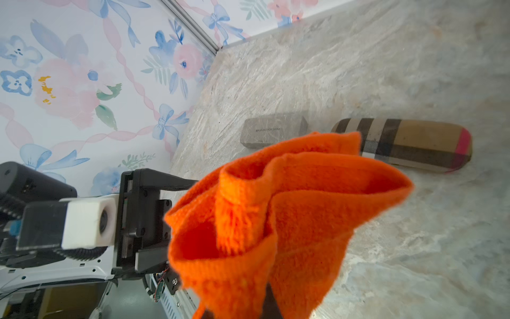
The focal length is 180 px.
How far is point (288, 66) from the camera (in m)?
0.481
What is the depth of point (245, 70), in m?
0.605
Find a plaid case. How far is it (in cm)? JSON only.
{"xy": [429, 145], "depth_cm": 22.8}
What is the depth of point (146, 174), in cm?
21.0
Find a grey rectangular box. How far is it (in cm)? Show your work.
Position in the image: (266, 130)
Opposite edges: (240, 136), (307, 123)
Size in pixels = √((307 − 240)² + (136 − 123)²) = 68 px
Physical size ≈ 16.7 cm
Distance = focal length × physical size / size in pixels = 180 × 16.7 / 68 = 44.2 cm
